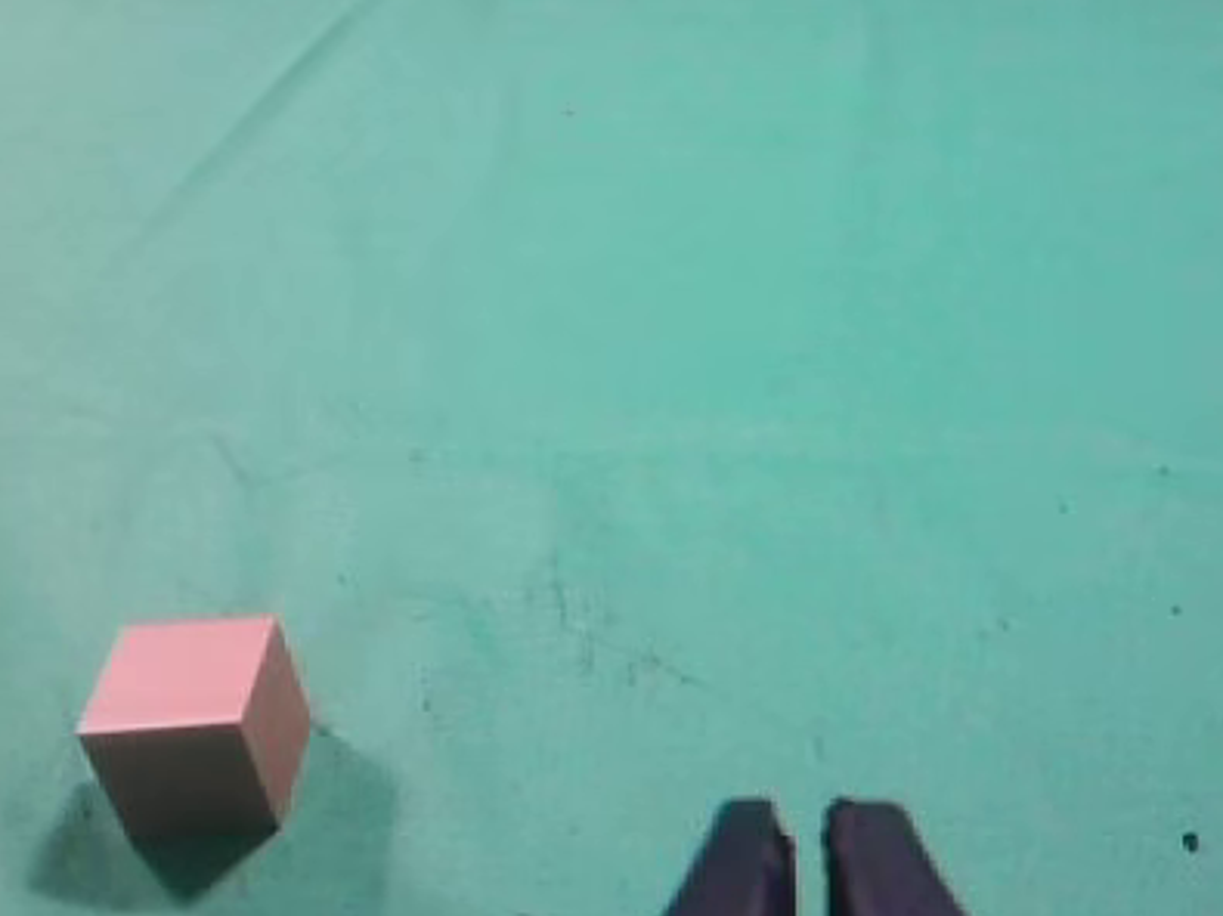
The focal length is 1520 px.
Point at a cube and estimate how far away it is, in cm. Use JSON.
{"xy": [196, 722], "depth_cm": 28.0}
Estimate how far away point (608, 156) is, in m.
0.52
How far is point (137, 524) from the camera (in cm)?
37.9
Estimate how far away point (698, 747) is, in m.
0.31
